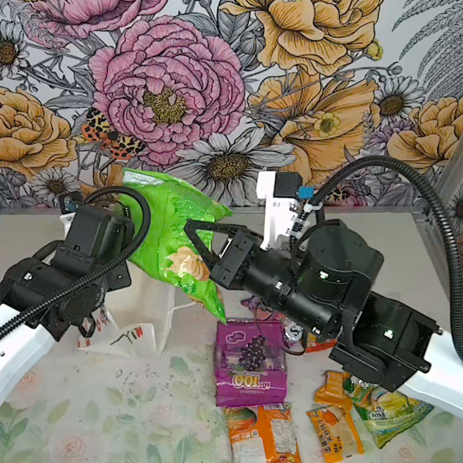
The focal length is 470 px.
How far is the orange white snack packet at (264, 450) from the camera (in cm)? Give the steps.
True size ≈ 12.6 cm
Endpoints: (230, 453), (299, 447)
Size in the image = √((299 − 230)² + (453 − 447)²) = 69 px
Depth = focal length × true size / size in the image = 470 × 12.6 / 69 = 85.8 cm
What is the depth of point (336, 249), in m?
0.431
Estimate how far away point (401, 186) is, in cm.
123.4
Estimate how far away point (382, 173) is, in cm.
119.5
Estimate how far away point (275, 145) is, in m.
1.123
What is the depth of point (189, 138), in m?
1.099
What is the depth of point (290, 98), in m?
1.025
